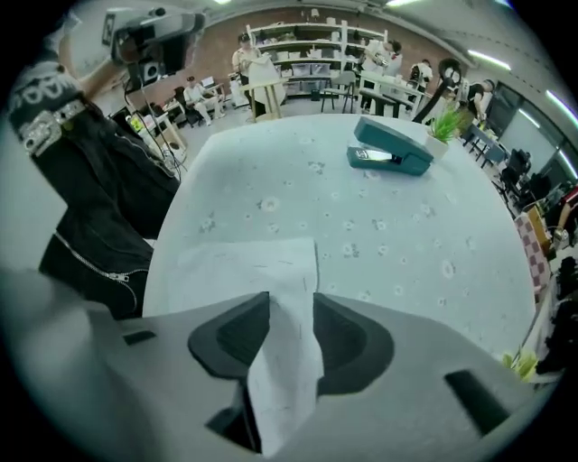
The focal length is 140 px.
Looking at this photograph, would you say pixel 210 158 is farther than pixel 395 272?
Yes

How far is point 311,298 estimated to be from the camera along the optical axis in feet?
0.361

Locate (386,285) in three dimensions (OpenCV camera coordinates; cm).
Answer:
(9.0, 5.5, 10.6)

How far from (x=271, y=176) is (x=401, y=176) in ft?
0.642

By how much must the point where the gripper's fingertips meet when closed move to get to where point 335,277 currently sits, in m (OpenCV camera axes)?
(0.048, -0.007, 0.009)

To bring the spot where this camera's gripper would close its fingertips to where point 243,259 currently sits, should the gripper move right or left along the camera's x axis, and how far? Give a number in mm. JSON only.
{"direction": "left", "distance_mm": 40}

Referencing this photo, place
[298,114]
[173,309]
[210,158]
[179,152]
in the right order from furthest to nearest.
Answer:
[298,114], [179,152], [210,158], [173,309]

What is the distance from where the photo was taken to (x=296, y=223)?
14.5cm

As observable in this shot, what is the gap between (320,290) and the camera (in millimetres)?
112

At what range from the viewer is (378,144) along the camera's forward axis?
0.470ft

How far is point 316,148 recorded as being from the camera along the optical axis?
20.7 cm

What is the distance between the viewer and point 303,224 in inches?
5.65

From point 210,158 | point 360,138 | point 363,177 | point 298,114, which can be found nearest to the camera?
point 360,138

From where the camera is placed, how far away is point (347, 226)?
0.453 feet

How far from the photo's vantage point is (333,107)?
2160 millimetres

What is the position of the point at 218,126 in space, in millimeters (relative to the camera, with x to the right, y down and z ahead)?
(-1505, -2098, 2273)

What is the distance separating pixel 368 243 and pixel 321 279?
0.060m

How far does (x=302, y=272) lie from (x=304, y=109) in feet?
10.463

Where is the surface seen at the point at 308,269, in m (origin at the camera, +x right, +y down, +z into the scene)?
(0.017, 0.040, 0.122)

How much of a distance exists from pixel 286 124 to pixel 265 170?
0.550 feet

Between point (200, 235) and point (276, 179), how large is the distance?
0.404 feet

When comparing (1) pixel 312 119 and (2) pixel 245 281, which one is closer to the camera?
(2) pixel 245 281

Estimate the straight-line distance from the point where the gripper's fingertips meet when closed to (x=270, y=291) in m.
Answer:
0.015

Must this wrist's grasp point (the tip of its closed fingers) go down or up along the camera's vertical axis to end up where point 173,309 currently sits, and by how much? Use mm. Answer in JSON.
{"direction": "down", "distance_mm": 38}

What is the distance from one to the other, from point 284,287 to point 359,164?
18.8 cm

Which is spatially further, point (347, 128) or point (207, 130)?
point (207, 130)

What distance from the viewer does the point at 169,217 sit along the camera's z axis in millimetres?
169
